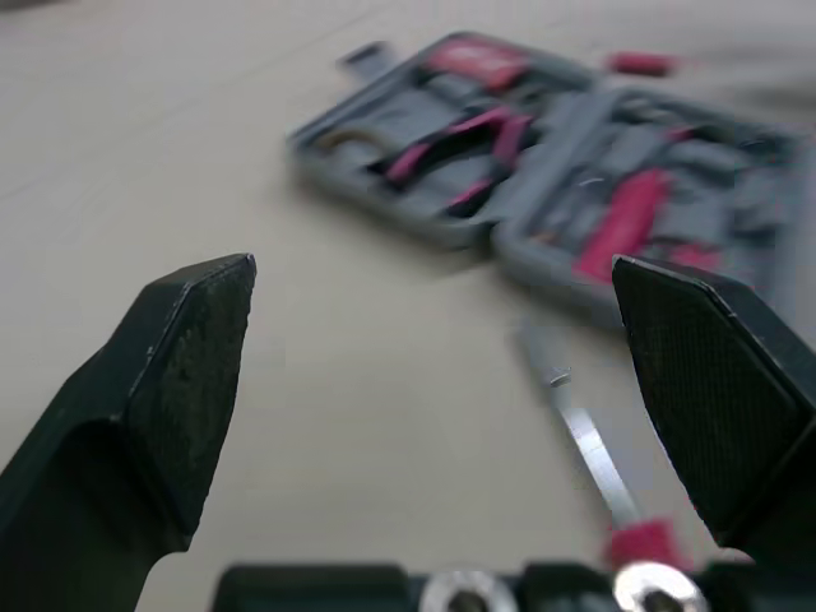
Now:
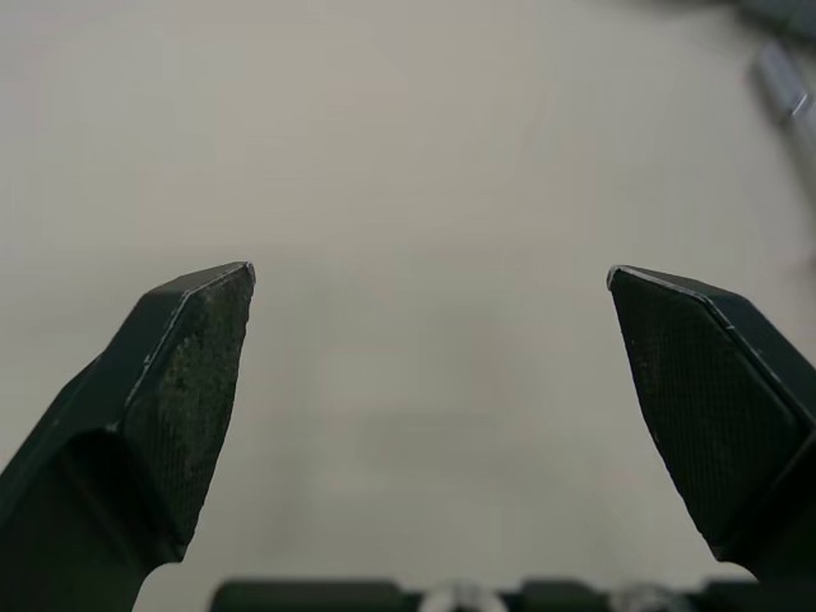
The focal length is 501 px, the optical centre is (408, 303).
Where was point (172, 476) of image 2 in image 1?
on the gripper
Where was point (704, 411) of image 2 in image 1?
on the gripper
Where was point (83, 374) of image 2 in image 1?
on the gripper
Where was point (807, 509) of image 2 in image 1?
on the gripper
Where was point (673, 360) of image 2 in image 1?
on the gripper
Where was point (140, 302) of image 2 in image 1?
on the gripper
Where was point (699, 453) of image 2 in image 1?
on the gripper
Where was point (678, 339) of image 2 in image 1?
on the gripper
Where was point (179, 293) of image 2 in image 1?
on the gripper
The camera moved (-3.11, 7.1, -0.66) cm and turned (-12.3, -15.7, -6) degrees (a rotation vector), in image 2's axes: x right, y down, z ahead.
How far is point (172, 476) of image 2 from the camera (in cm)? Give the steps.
Same point in image 1: it moves with the camera, so can't triangulate
Depth by eye ≈ 6.4 cm
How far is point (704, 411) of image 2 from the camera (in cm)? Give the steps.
Same point in image 1: it moves with the camera, so can't triangulate
Depth by eye ≈ 6.9 cm
